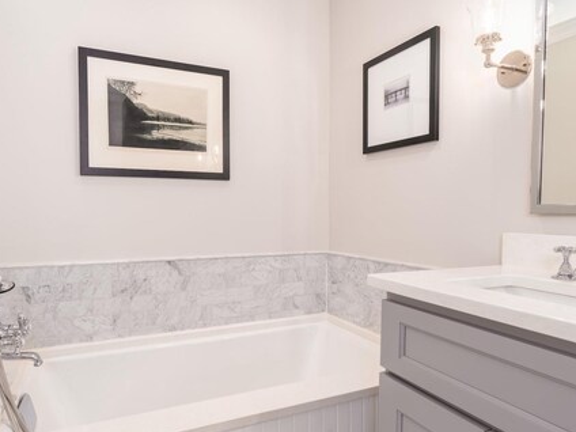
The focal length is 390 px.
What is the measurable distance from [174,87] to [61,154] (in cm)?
62

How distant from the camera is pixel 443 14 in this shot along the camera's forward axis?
1652 mm

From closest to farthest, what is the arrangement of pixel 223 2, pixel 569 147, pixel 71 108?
1. pixel 569 147
2. pixel 71 108
3. pixel 223 2

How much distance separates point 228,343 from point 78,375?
71cm

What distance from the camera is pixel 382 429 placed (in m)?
1.12

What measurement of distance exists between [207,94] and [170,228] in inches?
28.3

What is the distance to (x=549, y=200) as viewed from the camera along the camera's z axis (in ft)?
4.16

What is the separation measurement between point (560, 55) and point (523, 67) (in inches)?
4.1

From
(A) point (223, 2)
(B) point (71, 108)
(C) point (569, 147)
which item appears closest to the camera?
(C) point (569, 147)

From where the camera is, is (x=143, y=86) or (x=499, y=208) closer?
(x=499, y=208)

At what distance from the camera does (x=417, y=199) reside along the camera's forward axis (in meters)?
1.76

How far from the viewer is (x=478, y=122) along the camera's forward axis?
4.93ft

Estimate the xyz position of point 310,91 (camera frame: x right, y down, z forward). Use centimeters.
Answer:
(13, -73, 232)

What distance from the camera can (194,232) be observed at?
2000 mm

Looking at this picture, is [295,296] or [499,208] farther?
[295,296]

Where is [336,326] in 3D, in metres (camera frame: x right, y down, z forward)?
(0.27, 0.62, 2.18)

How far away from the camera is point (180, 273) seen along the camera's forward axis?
195 cm

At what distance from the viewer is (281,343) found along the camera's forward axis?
7.00ft

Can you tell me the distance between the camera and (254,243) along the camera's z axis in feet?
7.06

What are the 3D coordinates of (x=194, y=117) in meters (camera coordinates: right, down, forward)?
(-0.48, -0.50, 1.98)

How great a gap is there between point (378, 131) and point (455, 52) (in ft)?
1.59

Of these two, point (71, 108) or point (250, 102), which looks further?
point (250, 102)

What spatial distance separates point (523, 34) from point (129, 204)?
5.65 feet
